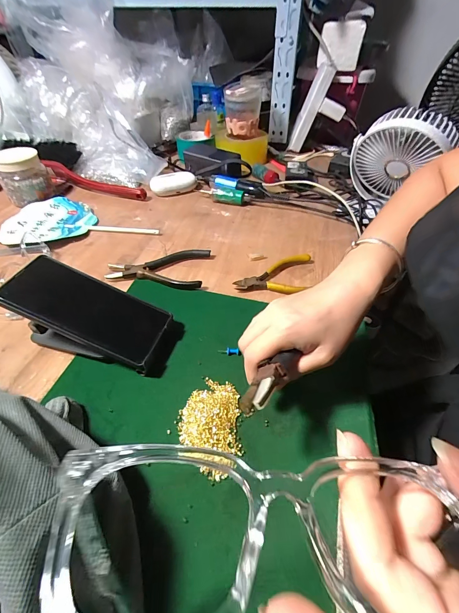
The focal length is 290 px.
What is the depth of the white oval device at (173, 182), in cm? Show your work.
Edges: (150, 188), (197, 179)
Actual size parallel to the image plane ≈ 9.7 cm
Apparent size = √((197 - 150)² + (188 - 179)²) = 48 px
Distance = focal length × actual size / apparent size = 290 × 9.7 / 48 = 58.6 cm
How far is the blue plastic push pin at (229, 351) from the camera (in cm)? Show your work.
Edges: (218, 350), (240, 352)
Actual size parallel to the image plane ≈ 2.5 cm
Apparent size = √((240 - 218)² + (352 - 350)²) = 22 px
Distance = focal length × actual size / apparent size = 290 × 2.5 / 22 = 33.0 cm
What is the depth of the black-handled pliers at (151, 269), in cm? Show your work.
Edges: (107, 280), (199, 280)
Actual size parallel to the image plane ≈ 13.4 cm
Apparent size = 199 - 107 = 92 px
Distance = focal length × actual size / apparent size = 290 × 13.4 / 92 = 42.2 cm
